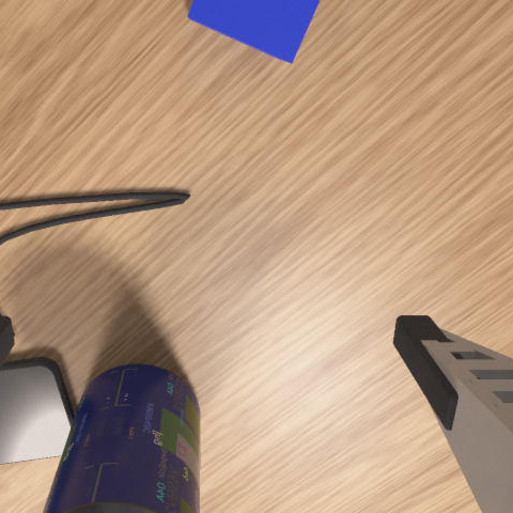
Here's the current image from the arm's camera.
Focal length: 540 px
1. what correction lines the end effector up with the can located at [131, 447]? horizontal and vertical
3.4 centimetres to the left and 12.1 centimetres down.
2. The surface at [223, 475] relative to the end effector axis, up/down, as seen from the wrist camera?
Estimate: 20.9 centimetres down.
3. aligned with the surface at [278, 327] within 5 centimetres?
no
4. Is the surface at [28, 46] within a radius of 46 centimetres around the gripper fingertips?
yes
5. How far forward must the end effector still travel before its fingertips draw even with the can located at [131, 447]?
That'd be 10.3 centimetres.
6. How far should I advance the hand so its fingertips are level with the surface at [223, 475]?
It's 17.6 centimetres.
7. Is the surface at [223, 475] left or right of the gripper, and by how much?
1.3 centimetres to the right or so.
